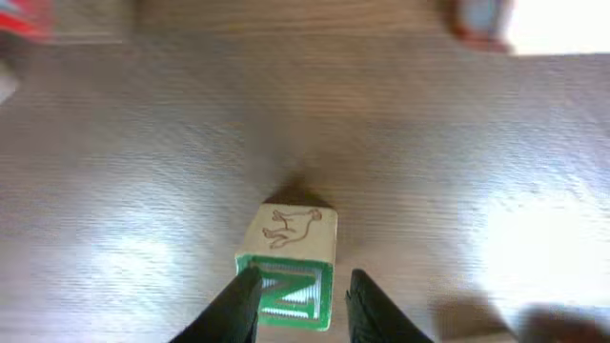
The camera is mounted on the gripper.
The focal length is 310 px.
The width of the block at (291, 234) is 29 mm.
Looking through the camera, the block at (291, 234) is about 100 mm away.
